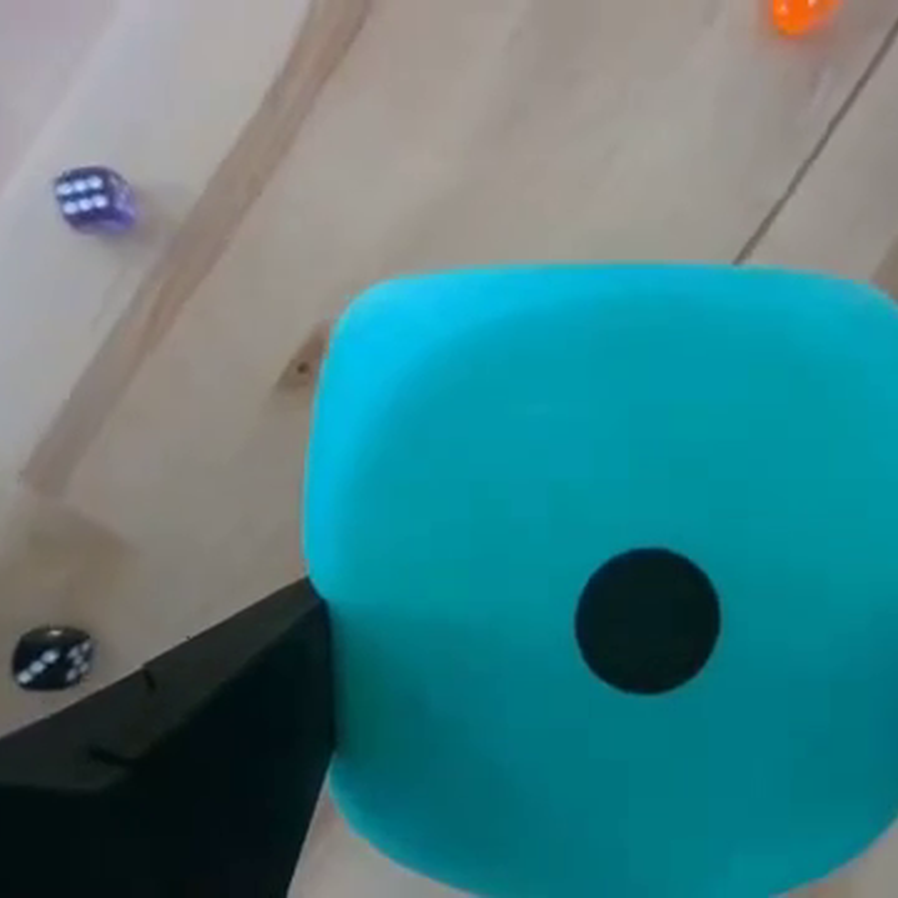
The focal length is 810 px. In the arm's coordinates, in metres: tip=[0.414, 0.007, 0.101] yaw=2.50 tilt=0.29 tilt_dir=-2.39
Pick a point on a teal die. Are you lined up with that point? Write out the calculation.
Teal die: pixel (629, 477)
Spot straight below the gripper: (630, 596)
Error right in the image ≈ -0.002 m
Error up in the image ≈ 0.018 m
Image right, in the arm's axes = (cos(yaw), sin(yaw)) = (cos(2.50), sin(2.50)) = (-0.801, 0.598)
Image up, in the arm's axes = (-sin(yaw), cos(yaw)) = (-0.598, -0.801)
Move = error right · image right + error up · image up = -0.002 · (-0.801, 0.598) + 0.018 · (-0.598, -0.801) = (-0.009, -0.016) m
Goal = tip + move = (0.414, 0.007) + (-0.009, -0.016) = (0.405, -0.009) m
Distance to move = √((-0.009)² + (-0.016)²) = 0.018 m
Lined up (within 0.02 m)? 0.018 < 0.02, so yes
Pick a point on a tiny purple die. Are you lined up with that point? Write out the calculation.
Tiny purple die: pixel (91, 188)
Spot straight below the gripper: (630, 596)
Error right in the image ≈ -0.121 m
Error up in the image ≈ 0.080 m
Image right, in the arm's axes = (cos(yaw), sin(yaw)) = (cos(2.50), sin(2.50)) = (-0.801, 0.598)
Image up, in the arm's axes = (-sin(yaw), cos(yaw)) = (-0.598, -0.801)
Move = error right · image right + error up · image up = -0.121 · (-0.801, 0.598) + 0.080 · (-0.598, -0.801) = (0.049, -0.136) m
Goal = tip + move = (0.414, 0.007) + (0.049, -0.136) = (0.463, -0.129) m
Distance to move = √(0.049² + (-0.136)²) = 0.145 m
Lined up (within 0.02 m)? 0.145 ≥ 0.02, so no
